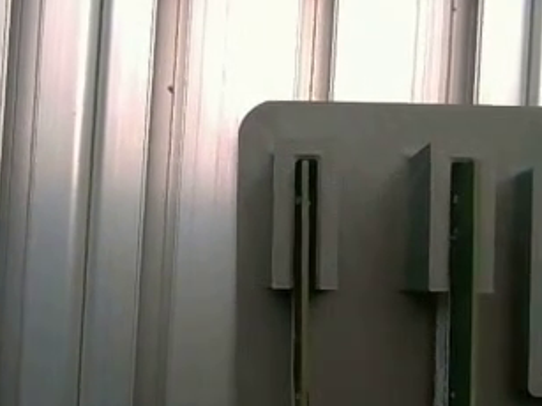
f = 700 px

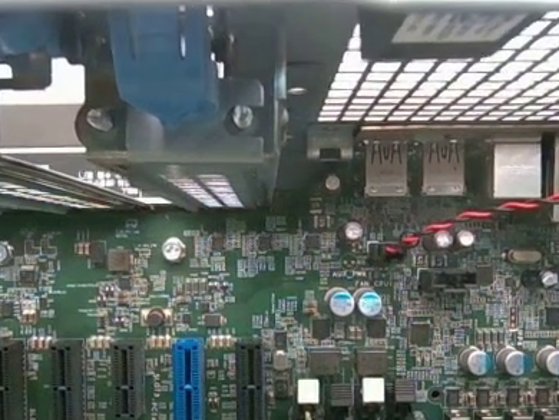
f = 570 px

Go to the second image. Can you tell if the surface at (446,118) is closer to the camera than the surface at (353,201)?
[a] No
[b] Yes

b

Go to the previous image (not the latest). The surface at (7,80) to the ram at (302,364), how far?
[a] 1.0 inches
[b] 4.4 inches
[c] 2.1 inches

b

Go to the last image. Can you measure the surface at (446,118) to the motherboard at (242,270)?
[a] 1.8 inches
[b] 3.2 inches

b

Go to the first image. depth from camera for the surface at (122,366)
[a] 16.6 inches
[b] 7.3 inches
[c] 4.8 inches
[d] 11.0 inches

b

